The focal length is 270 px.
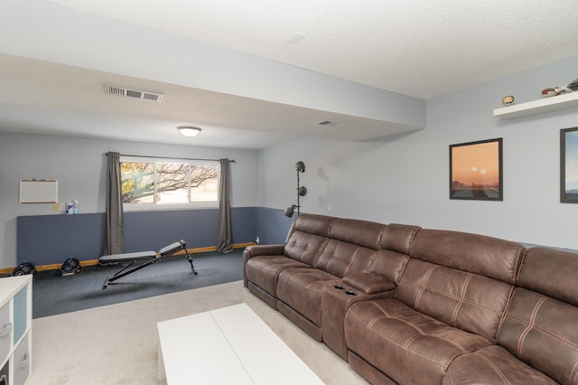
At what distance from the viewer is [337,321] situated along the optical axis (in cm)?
232

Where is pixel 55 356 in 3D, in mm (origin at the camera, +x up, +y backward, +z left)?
(-1437, -2408, 2047)

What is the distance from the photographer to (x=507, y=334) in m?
1.74

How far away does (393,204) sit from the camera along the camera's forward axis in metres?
3.72

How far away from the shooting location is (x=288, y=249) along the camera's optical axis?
411cm

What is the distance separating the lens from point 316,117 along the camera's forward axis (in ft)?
9.58

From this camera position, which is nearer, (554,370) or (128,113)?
(554,370)

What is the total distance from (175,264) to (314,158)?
11.2 feet

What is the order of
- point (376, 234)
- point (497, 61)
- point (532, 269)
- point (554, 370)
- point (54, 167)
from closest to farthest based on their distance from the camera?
point (554, 370)
point (532, 269)
point (497, 61)
point (376, 234)
point (54, 167)

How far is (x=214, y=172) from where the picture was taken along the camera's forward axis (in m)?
6.88

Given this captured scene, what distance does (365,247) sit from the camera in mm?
3152

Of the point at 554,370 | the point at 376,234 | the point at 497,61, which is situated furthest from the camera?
the point at 376,234

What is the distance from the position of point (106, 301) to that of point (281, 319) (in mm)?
2386

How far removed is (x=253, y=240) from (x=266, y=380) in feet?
18.5

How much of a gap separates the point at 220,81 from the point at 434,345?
7.75 ft

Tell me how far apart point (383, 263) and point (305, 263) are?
3.98 feet

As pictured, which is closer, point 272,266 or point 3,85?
point 3,85

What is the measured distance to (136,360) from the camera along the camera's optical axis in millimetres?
2361

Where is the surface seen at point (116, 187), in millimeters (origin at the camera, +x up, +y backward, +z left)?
(100, -5535, 3486)

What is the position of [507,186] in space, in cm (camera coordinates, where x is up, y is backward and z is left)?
(6, -267, -212)

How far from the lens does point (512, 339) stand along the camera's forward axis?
170cm

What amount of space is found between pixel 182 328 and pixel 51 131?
15.8 ft

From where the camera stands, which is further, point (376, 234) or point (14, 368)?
point (376, 234)
